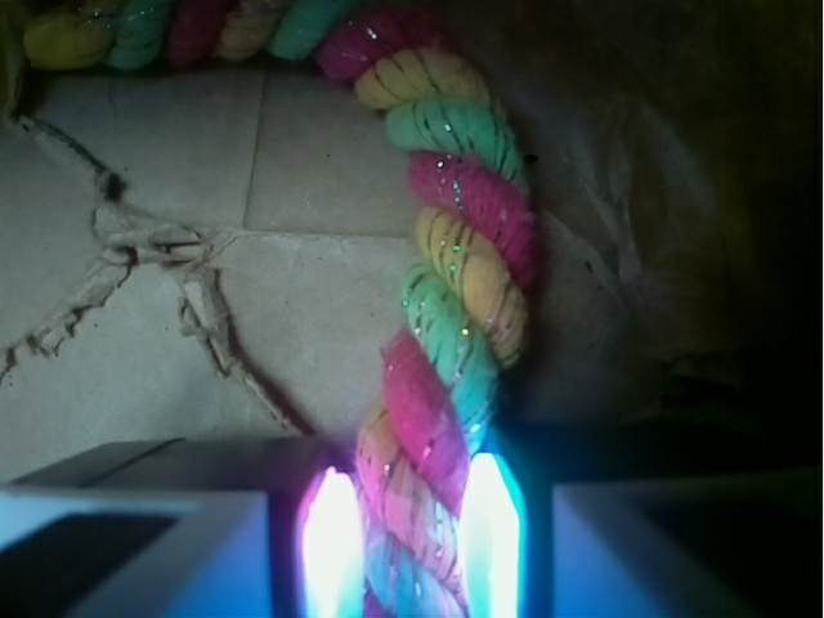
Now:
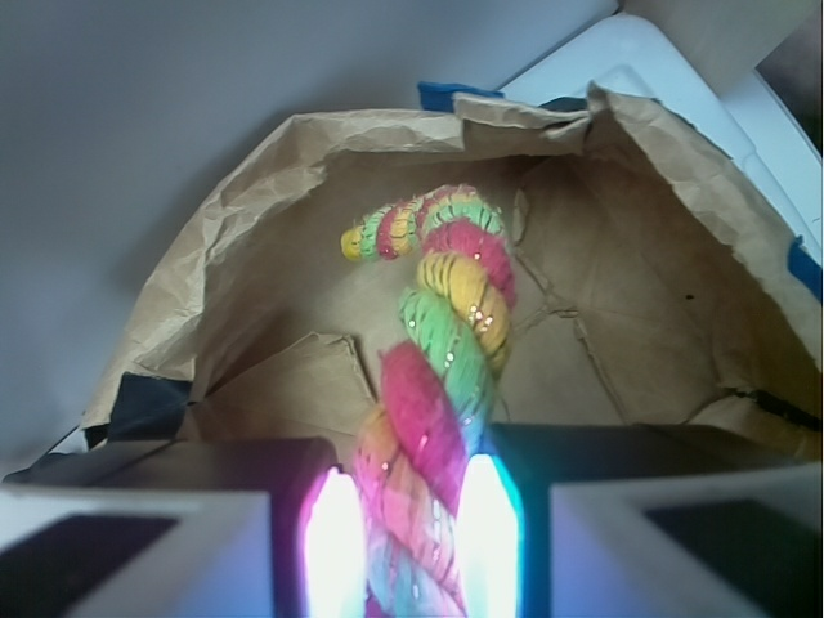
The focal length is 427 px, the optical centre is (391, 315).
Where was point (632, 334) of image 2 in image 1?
[363, 266]
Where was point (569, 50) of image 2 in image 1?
out of view
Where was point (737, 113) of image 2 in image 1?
out of view
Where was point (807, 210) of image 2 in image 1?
out of view
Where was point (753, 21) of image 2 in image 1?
out of view
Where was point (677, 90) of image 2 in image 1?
out of view
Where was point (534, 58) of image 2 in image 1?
out of view
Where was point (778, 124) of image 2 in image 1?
out of view
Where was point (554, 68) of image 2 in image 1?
out of view
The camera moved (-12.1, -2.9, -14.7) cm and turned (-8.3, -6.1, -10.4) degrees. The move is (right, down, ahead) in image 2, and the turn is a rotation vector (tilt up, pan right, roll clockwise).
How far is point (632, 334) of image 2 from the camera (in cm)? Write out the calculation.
Match in image 1: (363, 266)
Lens distortion: small
Corrected for the turn = (363, 266) rotated by (8.3, 6.1, 10.4) degrees = (423, 202)
Disparity in x = 423 − 632 = -209 px
Pixels from centre = 423 − 391 = 32 px
Depth = (focal length × move right − pixels from centre × move ahead) / disparity = (427 × (-12.1) − 32 × (-14.7)) / (-209) = (-5166.7 − (-470.4)) / (-209) = -4696.3 / (-209) = 22.5 cm
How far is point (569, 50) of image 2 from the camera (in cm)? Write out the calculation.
Match in image 1: out of view, so can't triangulate
Estimated depth ≈ 23.2 cm
